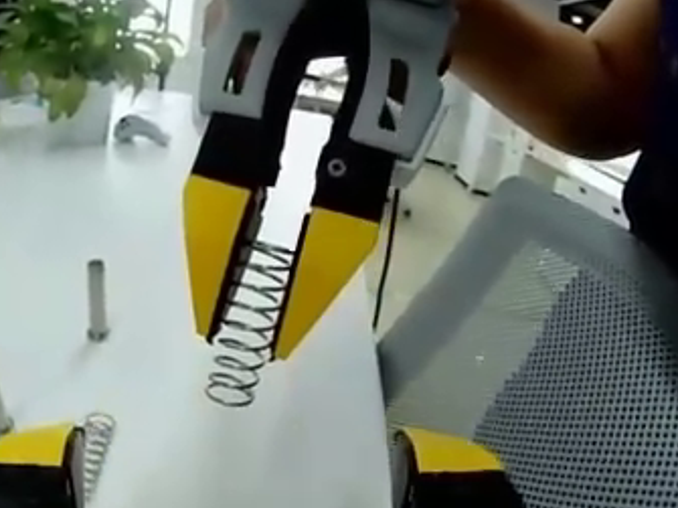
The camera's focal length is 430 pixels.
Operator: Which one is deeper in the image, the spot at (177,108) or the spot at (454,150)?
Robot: the spot at (454,150)
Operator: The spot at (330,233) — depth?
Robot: roughly 122 millimeters
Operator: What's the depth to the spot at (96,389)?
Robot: roughly 216 millimeters
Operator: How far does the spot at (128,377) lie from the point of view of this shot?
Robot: roughly 235 millimeters
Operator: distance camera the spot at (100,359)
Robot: roughly 240 millimeters
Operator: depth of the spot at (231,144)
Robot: roughly 124 millimeters
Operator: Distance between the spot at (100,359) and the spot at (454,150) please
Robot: roughly 5150 millimeters
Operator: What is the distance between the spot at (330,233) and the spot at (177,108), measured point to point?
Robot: roughly 1383 millimeters
